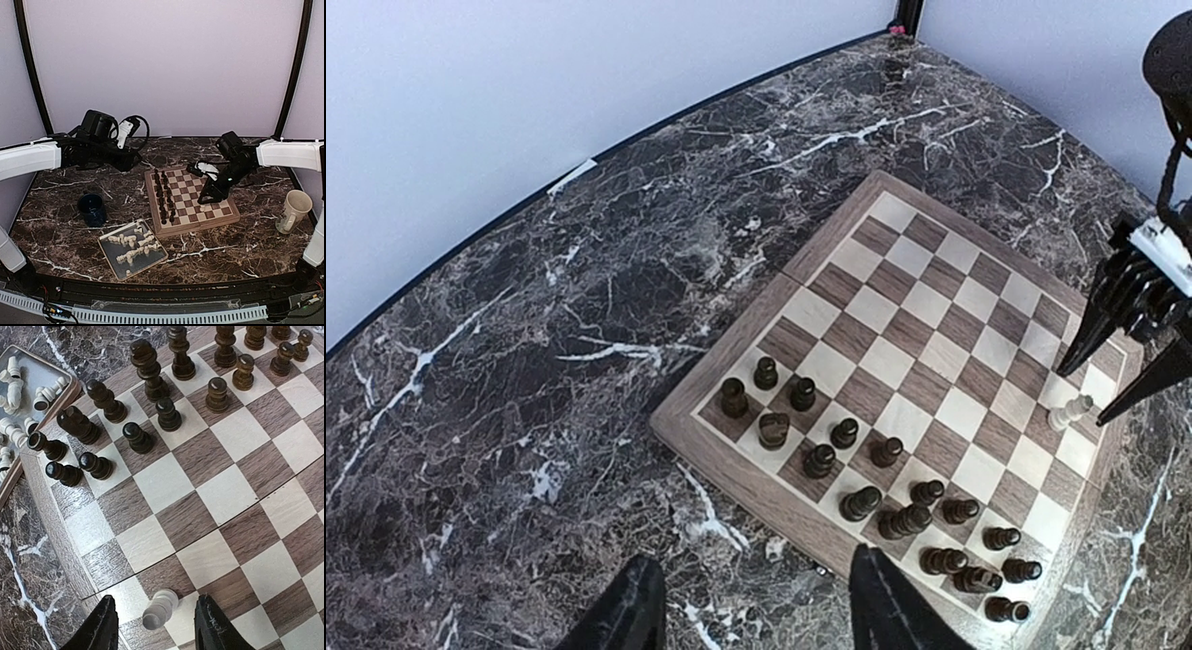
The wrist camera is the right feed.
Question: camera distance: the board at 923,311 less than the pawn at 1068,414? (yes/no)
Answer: No

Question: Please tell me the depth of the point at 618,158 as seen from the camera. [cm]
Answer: 43.6 cm

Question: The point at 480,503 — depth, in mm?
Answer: 275 mm

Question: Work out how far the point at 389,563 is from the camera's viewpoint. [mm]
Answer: 246 mm

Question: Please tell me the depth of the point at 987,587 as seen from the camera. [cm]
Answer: 19.8 cm

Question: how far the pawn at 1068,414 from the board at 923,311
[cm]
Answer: 12.7 cm

